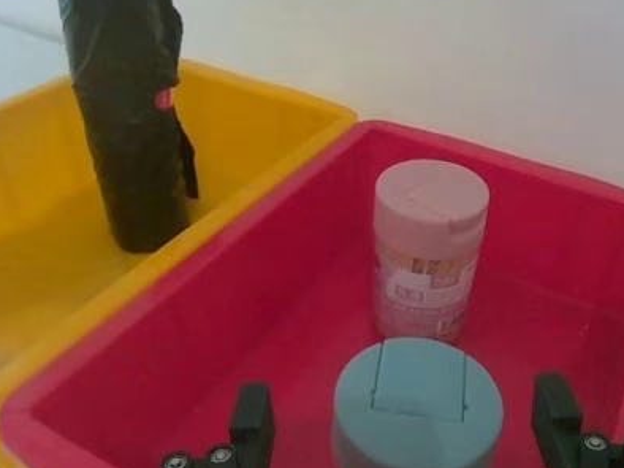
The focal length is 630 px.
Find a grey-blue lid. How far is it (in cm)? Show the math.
Location: (415, 403)
Opposite edges: (334, 410), (496, 437)
Size in the image = √((496 - 334)² + (437 - 410)²) = 164 px
Real size ≈ 4.6 cm
Depth = focal length × real size / size in the image = 630 × 4.6 / 164 = 17.7 cm
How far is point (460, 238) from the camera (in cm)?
26.4
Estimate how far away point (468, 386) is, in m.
0.18
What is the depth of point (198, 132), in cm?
40.9
